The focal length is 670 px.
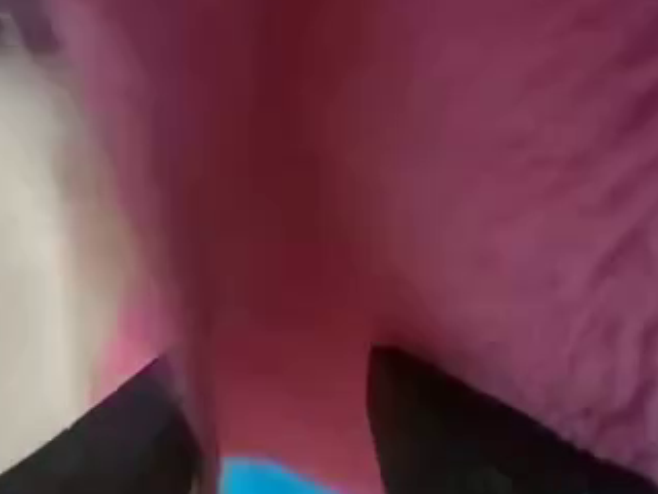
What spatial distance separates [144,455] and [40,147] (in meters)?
0.341

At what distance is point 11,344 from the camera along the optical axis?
0.939 feet

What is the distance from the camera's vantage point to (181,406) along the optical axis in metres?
0.084

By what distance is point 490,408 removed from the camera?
8.4 cm

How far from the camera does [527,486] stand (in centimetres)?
6.5

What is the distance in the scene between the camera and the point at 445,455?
80 mm

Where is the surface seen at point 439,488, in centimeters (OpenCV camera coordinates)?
(1.3, 2.9, 8.2)

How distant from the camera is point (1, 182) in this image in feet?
1.128

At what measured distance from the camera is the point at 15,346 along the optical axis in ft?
0.938

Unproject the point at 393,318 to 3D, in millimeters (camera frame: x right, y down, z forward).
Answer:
(10, 11, 111)

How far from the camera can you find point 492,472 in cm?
7.0

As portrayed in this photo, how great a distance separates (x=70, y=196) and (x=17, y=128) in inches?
2.67

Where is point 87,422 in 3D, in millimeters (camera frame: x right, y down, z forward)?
(-27, 20, 72)

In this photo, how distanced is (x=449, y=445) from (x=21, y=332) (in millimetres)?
263

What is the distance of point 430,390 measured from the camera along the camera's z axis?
88 mm

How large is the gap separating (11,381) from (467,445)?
256mm
